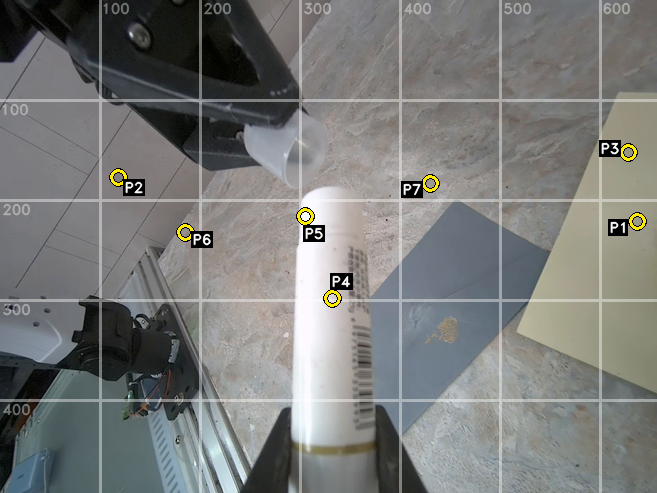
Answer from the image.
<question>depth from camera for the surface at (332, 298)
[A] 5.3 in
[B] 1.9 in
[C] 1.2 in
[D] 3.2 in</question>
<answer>[D] 3.2 in</answer>
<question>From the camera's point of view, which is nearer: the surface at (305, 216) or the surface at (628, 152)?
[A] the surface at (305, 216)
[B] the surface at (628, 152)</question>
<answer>[A] the surface at (305, 216)</answer>
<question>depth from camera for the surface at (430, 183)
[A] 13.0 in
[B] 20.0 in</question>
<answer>[A] 13.0 in</answer>
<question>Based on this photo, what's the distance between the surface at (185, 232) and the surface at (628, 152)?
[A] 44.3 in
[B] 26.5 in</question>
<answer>[B] 26.5 in</answer>
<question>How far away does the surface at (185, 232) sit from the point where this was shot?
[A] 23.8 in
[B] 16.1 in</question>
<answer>[A] 23.8 in</answer>
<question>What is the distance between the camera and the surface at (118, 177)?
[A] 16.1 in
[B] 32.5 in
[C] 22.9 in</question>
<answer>[C] 22.9 in</answer>
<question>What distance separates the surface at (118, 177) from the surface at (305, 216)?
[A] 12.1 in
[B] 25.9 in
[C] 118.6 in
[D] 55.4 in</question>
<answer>[B] 25.9 in</answer>
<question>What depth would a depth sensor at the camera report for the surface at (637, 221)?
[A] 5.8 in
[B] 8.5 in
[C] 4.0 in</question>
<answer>[B] 8.5 in</answer>
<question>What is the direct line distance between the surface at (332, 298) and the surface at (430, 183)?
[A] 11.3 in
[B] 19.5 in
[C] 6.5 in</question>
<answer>[A] 11.3 in</answer>
